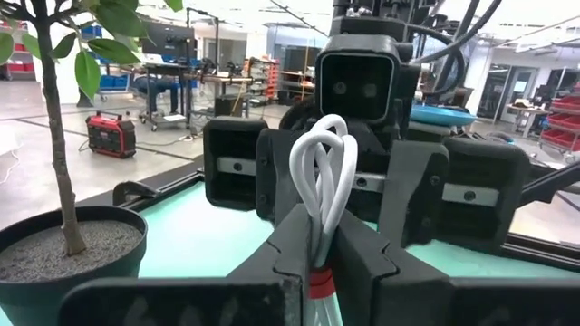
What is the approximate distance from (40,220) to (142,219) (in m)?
0.095

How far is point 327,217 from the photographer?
91mm

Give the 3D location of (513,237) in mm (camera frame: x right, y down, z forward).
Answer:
(383, 124, 504)

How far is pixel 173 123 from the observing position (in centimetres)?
443.9

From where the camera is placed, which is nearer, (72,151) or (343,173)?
(343,173)

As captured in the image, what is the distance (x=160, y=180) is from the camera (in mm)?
2648

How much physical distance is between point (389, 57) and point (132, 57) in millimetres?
187

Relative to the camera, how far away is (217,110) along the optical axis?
4.393m

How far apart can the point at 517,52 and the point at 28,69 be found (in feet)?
25.846

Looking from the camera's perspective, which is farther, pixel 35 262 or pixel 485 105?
pixel 485 105

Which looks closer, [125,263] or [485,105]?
[125,263]

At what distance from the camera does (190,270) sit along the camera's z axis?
371mm

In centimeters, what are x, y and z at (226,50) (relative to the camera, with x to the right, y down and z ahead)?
(-109.8, -191.3, 482.3)

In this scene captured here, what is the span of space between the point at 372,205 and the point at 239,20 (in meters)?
5.222

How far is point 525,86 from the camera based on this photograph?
4396 mm

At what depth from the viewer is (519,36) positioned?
4215 millimetres

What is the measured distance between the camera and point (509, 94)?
447.0 cm
